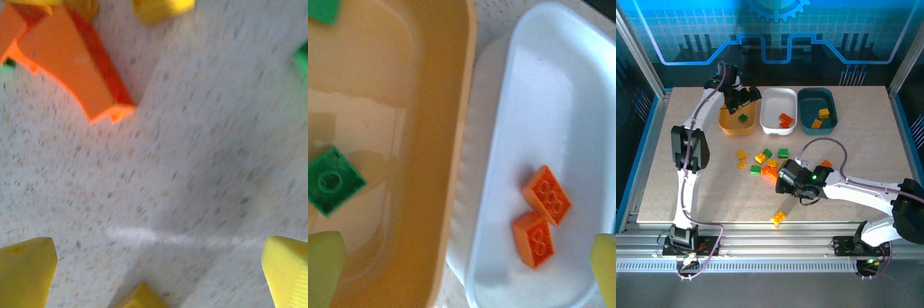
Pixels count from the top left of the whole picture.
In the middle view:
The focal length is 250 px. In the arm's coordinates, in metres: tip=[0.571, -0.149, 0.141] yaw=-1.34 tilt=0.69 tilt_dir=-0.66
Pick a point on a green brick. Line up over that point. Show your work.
Green brick: at (327, 181)
Spot straight below the gripper: (386, 190)
Gap right in the picture: about -0.041 m
Gap up in the picture: about 0.014 m
Picture right, in the arm's axes = (cos(yaw), sin(yaw)) = (cos(-1.34), sin(-1.34)) = (0.229, -0.973)
Picture up, in the arm's axes = (-sin(yaw), cos(yaw)) = (0.973, 0.229)
Move = gap right * picture right + gap up * picture up = -0.041 * (0.229, -0.973) + 0.014 * (0.973, 0.229) = (0.004, 0.043) m
Target = tip + move = (0.571, -0.149) + (0.004, 0.043) = (0.575, -0.106) m
Length of the move = sqrt(0.004^2 + 0.043^2) = 0.043 m
Lined up to begin with (within 0.02 m)? 0.043 >= 0.02, so no
